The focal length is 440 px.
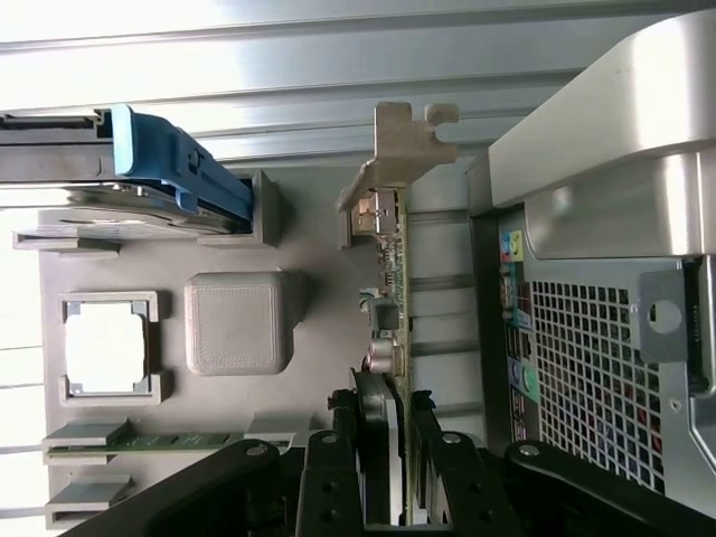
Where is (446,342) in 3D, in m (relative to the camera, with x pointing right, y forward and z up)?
(0.055, 0.269, -0.042)

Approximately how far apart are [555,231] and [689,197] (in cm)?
8.3

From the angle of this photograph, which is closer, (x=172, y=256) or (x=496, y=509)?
(x=496, y=509)

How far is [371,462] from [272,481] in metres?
0.046

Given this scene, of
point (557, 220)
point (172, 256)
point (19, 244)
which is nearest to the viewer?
point (557, 220)

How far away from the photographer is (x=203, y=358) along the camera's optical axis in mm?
123

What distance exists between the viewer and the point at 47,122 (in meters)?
0.112

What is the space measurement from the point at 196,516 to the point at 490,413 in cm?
20.5

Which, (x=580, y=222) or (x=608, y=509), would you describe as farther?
(x=580, y=222)

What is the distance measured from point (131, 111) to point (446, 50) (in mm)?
219

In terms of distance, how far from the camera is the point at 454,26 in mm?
265

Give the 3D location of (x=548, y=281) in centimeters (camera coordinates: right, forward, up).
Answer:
(8.5, 19.4, -0.3)

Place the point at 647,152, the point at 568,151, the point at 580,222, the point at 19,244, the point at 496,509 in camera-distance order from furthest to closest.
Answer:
the point at 19,244 → the point at 580,222 → the point at 568,151 → the point at 647,152 → the point at 496,509

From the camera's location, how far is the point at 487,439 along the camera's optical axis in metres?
0.255

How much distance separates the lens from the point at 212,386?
263 millimetres

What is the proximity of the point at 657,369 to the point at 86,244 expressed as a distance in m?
0.254

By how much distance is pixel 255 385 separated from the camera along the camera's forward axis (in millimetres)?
264

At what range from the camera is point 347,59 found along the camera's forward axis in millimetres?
265

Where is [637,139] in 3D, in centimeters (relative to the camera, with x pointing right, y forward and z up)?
(7.0, 10.8, 3.3)

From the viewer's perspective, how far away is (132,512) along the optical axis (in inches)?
3.03

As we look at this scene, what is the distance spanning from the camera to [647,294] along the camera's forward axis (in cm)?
11.6

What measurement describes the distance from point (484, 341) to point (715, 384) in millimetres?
138
